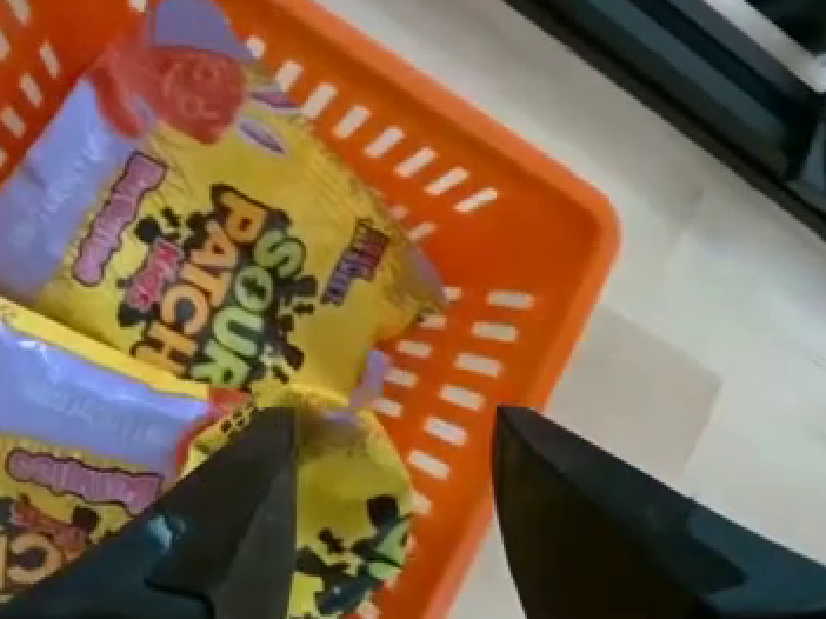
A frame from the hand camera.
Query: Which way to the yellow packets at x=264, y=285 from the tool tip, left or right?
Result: Left.
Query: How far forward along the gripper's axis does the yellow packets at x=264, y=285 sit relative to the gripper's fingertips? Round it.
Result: Approx. 0.04 meters.
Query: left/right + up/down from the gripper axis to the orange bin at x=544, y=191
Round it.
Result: Right by 0.02 meters, then up by 0.03 meters.
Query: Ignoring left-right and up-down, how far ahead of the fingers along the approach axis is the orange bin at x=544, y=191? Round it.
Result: Approx. 0.04 meters.
